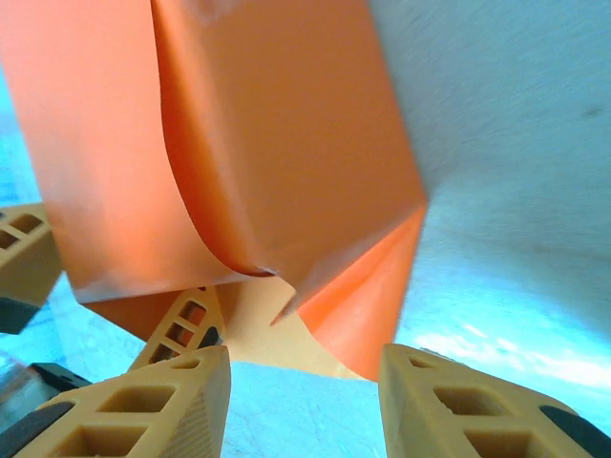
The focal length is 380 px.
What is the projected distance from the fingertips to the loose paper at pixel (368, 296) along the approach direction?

43 mm

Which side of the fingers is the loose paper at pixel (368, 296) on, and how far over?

right by 22 mm

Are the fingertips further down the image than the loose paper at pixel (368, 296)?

yes

